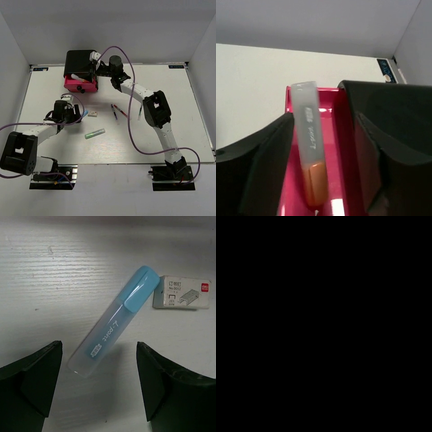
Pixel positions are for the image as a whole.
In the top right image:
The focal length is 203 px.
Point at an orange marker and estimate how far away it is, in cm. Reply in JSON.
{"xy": [309, 143], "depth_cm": 16.9}
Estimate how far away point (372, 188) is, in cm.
9.0
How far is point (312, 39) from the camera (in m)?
0.612
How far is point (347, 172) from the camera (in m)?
0.212
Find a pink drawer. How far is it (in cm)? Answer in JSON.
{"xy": [339, 139], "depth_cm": 24.3}
